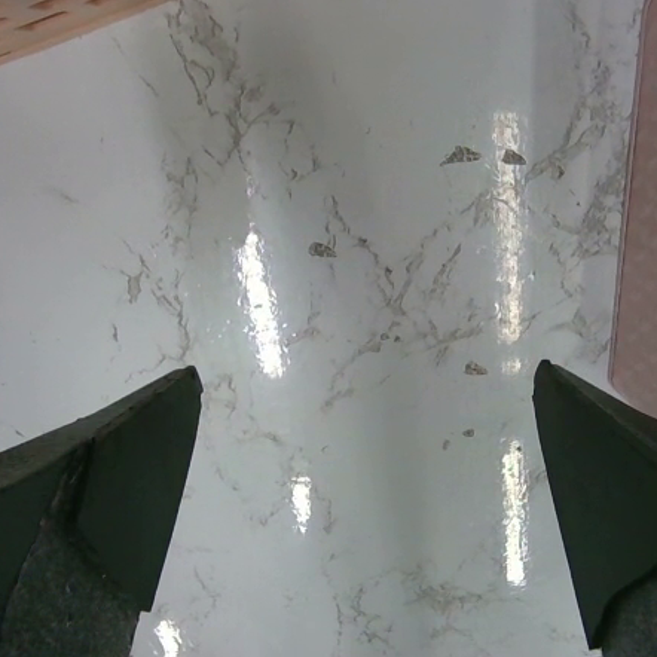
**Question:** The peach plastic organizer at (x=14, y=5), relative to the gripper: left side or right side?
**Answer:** Left

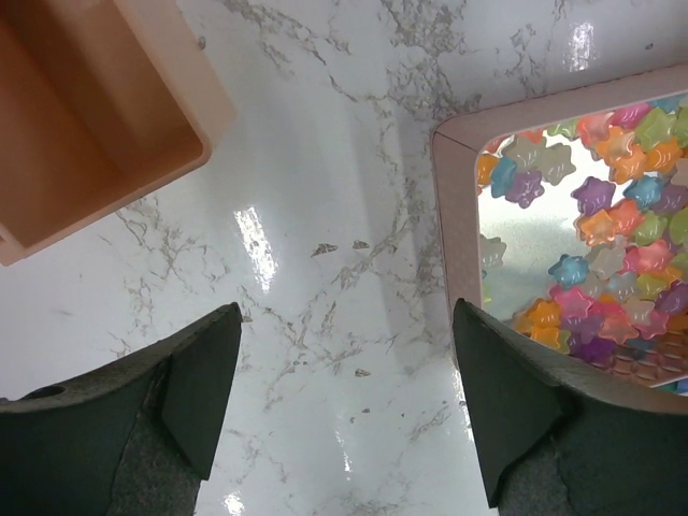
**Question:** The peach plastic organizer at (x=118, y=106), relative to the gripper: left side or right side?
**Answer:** Left

